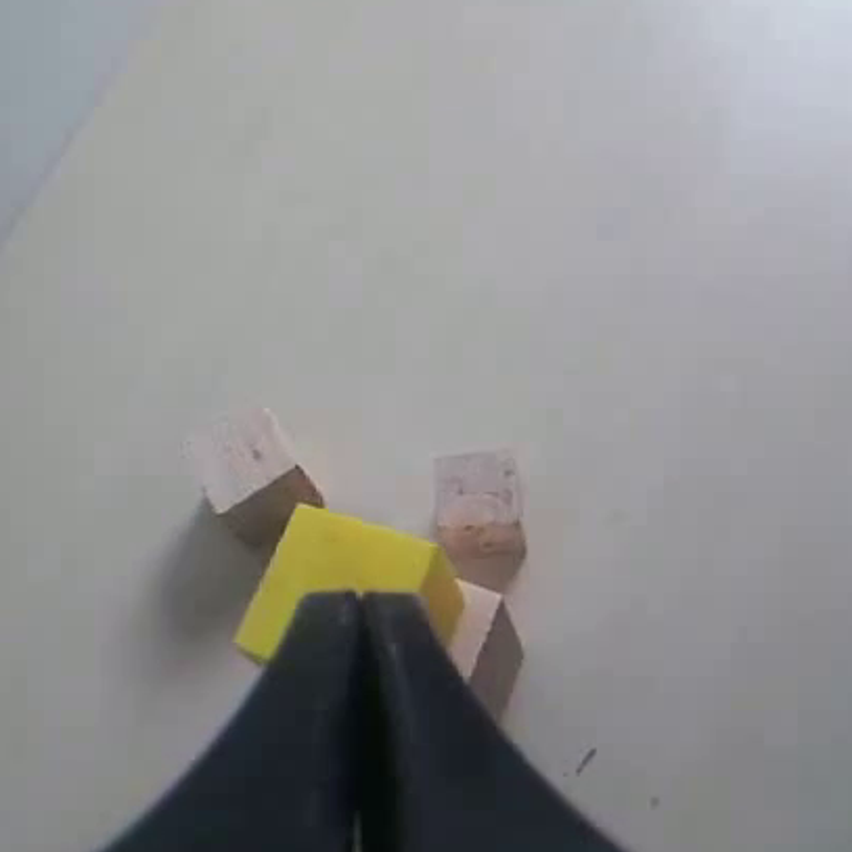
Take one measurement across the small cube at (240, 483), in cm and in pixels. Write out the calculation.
True size ≈ 4.8 cm
Opposite edges: (209, 503), (291, 453)
Apparent size = √((291 − 209)² + (503 − 453)²) = 96 px
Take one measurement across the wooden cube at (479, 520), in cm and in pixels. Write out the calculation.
True size ≈ 3.9 cm
Opposite edges: (436, 523), (519, 518)
Apparent size = √((519 − 436)² + (523 − 518)²) = 83 px
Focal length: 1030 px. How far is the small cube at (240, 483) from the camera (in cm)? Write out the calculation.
Distance = focal length × true size / apparent size = 1030 × 4.8 / 96 = 51.5 cm
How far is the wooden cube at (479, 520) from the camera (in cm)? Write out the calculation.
Distance = focal length × true size / apparent size = 1030 × 3.9 / 83 = 48.4 cm
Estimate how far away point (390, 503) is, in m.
0.55
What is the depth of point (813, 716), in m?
0.45
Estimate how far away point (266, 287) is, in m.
0.64
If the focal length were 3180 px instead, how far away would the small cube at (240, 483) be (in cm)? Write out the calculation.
Distance = focal length × true size / apparent size = 3180 × 4.8 / 96 = 159.0 cm
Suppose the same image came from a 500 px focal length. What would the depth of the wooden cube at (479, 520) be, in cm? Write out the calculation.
Distance = focal length × true size / apparent size = 500 × 3.9 / 83 = 23.5 cm
